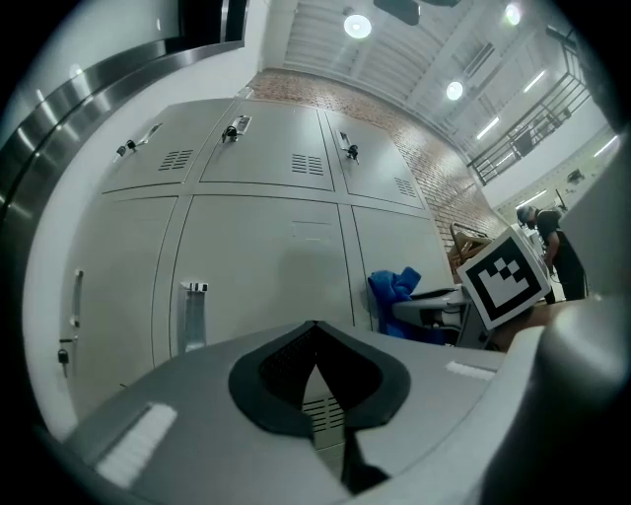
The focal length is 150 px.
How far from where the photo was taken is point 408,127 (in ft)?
7.346

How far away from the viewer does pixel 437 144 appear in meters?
2.499

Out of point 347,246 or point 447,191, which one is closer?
point 347,246

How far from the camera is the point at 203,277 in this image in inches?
6.85

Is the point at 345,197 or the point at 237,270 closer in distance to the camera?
the point at 237,270

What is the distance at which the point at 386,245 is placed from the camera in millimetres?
277

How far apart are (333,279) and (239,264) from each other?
140mm

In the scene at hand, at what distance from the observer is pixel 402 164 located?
0.434 metres

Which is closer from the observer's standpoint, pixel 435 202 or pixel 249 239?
pixel 249 239

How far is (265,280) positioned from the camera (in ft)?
0.645

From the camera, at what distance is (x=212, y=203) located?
211mm

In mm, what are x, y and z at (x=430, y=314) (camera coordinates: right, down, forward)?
(133, 74, 140)

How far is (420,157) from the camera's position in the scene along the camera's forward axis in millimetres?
1750

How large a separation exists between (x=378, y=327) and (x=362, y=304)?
49 mm

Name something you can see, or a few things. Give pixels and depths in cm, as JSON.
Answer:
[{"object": "cloth", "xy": [394, 291], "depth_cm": 20.4}]

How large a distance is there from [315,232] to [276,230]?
0.062 meters

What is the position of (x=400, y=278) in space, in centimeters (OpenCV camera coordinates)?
(13.4, 4.4, 21.4)

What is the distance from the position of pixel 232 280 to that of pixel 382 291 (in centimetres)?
21.4
